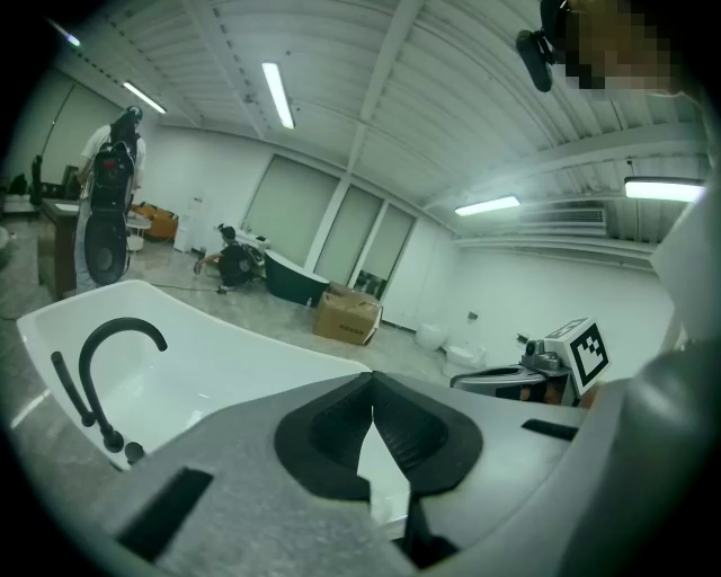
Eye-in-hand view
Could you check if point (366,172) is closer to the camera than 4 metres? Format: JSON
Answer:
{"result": true}
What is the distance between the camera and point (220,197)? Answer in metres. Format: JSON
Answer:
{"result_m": 2.66}
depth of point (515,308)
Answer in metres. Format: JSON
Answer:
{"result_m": 2.31}
